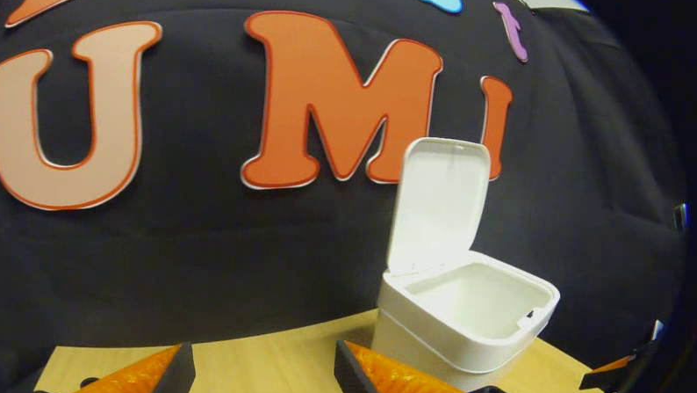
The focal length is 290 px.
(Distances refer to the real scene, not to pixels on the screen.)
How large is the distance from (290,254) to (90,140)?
368 mm

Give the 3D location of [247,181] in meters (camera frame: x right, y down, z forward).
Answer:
(-0.139, -0.025, 0.370)

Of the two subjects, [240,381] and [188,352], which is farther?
[240,381]

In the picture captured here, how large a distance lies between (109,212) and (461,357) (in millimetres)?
469

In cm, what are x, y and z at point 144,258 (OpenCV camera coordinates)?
(-29.4, 9.9, 32.1)

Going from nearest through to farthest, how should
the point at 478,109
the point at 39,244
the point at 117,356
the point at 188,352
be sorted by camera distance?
the point at 188,352 < the point at 39,244 < the point at 117,356 < the point at 478,109

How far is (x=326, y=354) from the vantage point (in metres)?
0.508

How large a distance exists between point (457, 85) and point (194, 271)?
0.633 metres

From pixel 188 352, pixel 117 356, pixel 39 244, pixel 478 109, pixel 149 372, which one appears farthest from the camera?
pixel 478 109

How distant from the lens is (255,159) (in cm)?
36.4

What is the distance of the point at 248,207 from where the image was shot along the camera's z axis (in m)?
0.383

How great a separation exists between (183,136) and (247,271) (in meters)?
0.264

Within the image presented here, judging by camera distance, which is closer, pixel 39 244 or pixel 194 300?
pixel 39 244

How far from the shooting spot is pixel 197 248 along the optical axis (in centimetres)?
36.3

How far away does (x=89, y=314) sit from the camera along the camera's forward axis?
0.947 ft

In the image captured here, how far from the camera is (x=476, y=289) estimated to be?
452 mm

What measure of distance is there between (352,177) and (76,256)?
18.07 inches

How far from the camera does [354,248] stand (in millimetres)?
520

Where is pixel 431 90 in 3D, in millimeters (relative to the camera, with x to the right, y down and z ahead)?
(167, -220, 481)

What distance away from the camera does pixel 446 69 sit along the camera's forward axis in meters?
0.489

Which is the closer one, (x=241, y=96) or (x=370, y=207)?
(x=241, y=96)

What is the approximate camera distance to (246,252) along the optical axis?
16.09 inches

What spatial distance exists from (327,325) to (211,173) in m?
0.496
